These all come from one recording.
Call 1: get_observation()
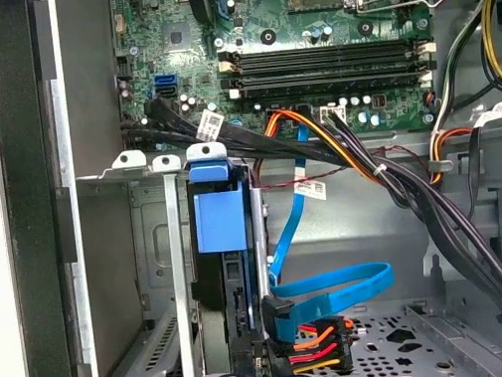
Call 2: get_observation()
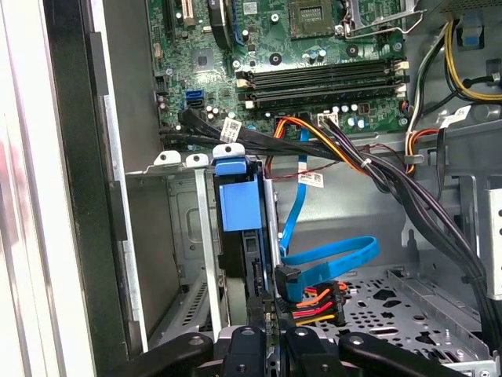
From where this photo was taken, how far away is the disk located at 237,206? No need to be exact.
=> 17 cm
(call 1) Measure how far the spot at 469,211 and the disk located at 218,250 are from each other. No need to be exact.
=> 17 cm
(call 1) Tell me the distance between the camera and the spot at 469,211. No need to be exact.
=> 25 cm
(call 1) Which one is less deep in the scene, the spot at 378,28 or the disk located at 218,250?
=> the disk located at 218,250
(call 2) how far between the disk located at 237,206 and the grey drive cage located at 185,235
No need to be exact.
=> 17 cm
